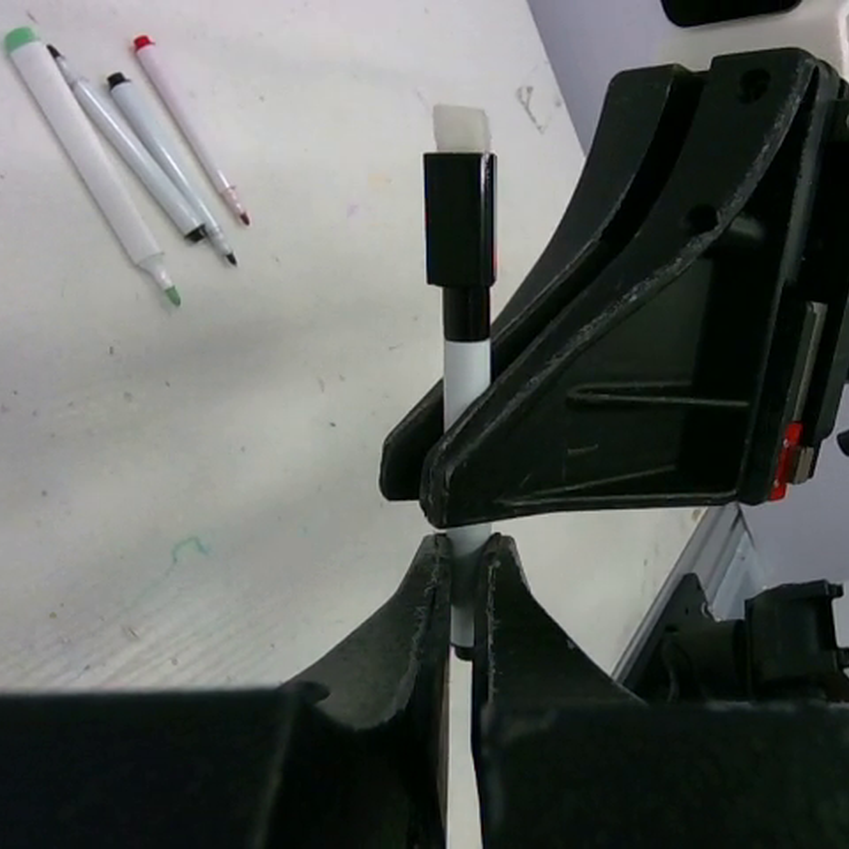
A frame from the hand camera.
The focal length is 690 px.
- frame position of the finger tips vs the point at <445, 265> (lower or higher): lower
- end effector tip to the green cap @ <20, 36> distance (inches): 10.7
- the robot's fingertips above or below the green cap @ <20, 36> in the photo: below
